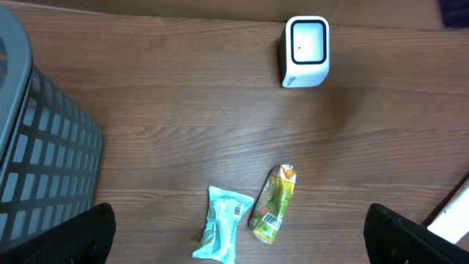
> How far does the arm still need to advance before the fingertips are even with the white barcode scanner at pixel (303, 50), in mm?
419 mm
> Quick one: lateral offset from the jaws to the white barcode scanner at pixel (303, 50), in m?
0.132 m to the right
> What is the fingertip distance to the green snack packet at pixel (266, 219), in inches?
13.2 in
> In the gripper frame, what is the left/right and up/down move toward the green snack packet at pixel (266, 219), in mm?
51 mm to the right, 239 mm down
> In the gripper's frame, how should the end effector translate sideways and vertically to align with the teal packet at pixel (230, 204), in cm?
1.1 cm to the left, 23.4 cm down
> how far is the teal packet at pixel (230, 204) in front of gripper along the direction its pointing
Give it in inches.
10.2 in
